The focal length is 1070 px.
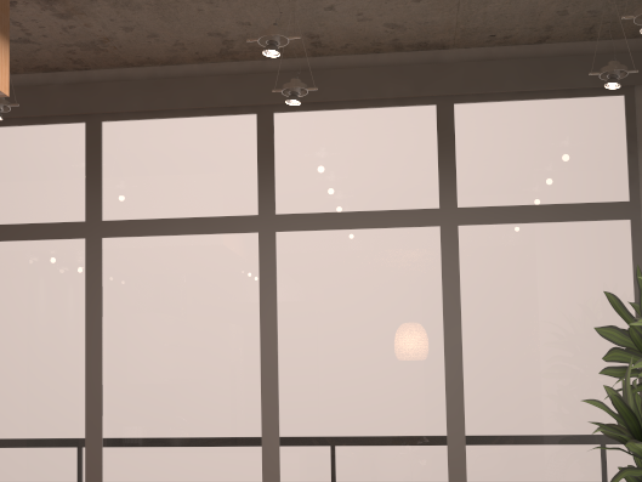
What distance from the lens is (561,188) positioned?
5.98 meters

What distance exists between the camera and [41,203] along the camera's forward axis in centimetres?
623

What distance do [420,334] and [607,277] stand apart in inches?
41.3

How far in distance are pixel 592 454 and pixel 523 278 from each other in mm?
1006

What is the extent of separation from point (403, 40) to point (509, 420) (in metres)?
2.15

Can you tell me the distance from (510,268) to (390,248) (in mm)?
664

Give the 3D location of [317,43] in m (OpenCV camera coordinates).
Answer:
(-0.02, -1.09, 5.94)

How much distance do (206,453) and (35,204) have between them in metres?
1.77

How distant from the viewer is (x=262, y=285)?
19.8ft

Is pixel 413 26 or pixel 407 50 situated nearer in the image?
pixel 413 26

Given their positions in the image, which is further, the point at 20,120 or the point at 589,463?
the point at 20,120

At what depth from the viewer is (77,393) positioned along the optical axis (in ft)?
19.9

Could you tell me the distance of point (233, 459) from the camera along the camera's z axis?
5.95m

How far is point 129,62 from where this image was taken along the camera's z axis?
619 centimetres

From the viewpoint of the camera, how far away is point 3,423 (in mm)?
6085

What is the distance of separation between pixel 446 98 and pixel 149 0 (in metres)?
1.81

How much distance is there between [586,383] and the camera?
19.2 ft

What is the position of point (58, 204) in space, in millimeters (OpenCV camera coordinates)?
(-1540, -214, 6219)

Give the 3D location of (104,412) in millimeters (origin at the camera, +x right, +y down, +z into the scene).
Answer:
(-1238, 980, 6043)

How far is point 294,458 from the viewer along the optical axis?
5.92 m

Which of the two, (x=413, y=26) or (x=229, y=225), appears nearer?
(x=413, y=26)
